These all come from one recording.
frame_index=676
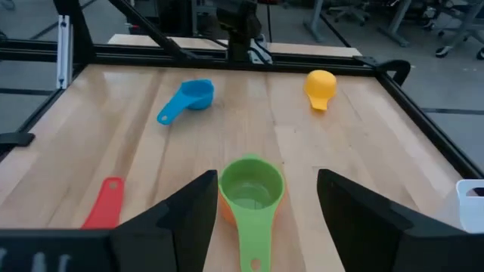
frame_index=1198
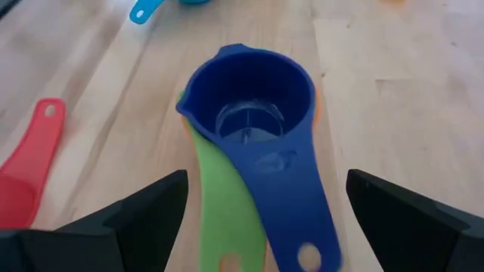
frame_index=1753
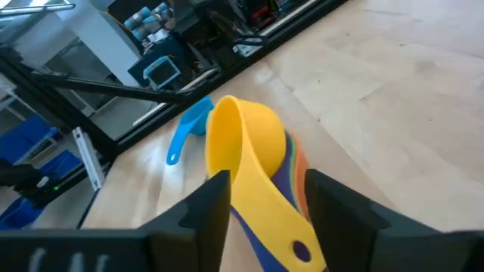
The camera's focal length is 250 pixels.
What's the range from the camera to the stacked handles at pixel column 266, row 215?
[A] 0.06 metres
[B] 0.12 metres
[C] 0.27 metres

B

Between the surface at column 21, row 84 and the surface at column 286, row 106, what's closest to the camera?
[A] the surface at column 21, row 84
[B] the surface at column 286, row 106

B

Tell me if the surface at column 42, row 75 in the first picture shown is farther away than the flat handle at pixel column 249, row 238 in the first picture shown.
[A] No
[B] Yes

B

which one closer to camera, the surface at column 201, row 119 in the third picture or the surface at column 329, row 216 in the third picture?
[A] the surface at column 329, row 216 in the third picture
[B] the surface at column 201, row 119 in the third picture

A

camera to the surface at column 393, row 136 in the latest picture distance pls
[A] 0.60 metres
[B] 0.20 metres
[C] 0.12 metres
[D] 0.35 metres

B

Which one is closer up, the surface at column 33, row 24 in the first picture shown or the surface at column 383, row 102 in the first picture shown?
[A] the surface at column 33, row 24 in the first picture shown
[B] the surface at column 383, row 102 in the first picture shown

B

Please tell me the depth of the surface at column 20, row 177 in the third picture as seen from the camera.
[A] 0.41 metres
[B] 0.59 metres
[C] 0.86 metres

B

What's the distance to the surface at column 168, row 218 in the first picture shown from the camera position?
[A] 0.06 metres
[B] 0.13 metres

A

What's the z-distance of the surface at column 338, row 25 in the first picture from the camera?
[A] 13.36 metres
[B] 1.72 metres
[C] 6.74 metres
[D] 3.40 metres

D

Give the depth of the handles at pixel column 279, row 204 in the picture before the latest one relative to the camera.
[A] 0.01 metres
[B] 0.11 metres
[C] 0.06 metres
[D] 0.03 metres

B

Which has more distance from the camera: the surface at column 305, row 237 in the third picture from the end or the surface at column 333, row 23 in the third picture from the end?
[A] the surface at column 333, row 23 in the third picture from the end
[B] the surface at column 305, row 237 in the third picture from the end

A

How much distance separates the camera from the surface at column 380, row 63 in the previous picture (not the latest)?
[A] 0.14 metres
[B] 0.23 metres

B

